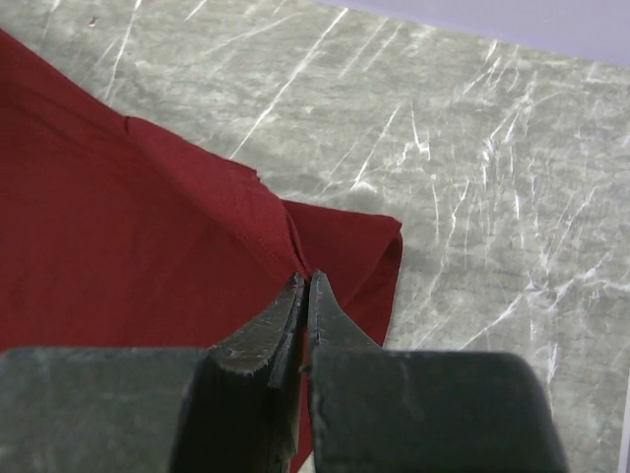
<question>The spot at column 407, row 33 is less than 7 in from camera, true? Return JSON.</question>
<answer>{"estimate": false}</answer>
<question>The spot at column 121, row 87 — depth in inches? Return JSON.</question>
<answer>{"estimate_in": 16.2}</answer>
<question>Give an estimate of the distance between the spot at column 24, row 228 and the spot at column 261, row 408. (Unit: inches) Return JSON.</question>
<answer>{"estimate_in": 16.6}</answer>
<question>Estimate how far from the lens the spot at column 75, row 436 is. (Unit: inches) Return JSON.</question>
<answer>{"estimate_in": 1.2}</answer>
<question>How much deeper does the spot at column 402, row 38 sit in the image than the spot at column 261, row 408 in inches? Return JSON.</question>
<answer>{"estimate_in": 13.8}</answer>
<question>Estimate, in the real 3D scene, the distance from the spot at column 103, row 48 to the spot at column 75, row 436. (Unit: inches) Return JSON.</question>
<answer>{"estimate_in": 20.0}</answer>
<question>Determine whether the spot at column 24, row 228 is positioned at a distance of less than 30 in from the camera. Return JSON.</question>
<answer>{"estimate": true}</answer>
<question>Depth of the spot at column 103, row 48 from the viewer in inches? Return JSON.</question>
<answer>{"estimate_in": 16.8}</answer>
